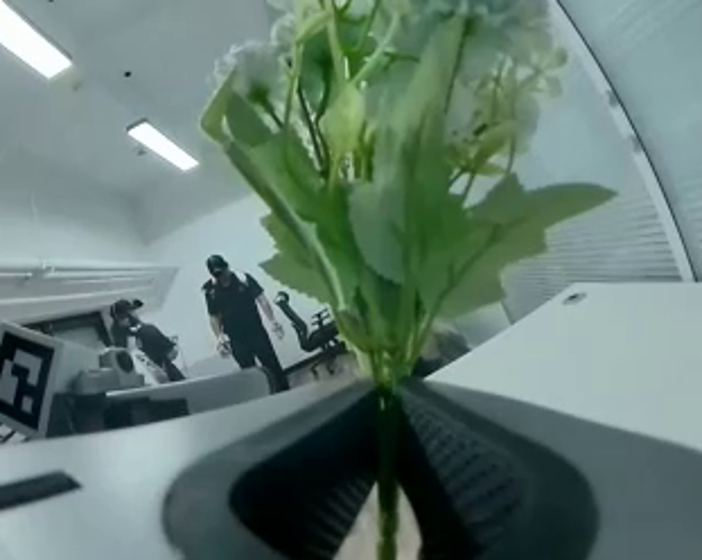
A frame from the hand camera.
1. Checking: how far is pixel column 452, row 21 from my camera right now? Answer in inches. Round it.
3 in
2. Which is at a greater distance from the camera, pixel column 484, row 421 or pixel column 141, row 91?
pixel column 141, row 91
3. From where the camera is, is pixel column 317, row 502 the more distant one compared to pixel column 696, row 263?
no
4. Find the distance between pixel column 696, row 263 and pixel column 141, row 91. Answer in inches. Round it.
146 in
5. Is pixel column 592, row 48 nearer the camera than pixel column 524, row 278, or is it the reverse?
pixel column 592, row 48
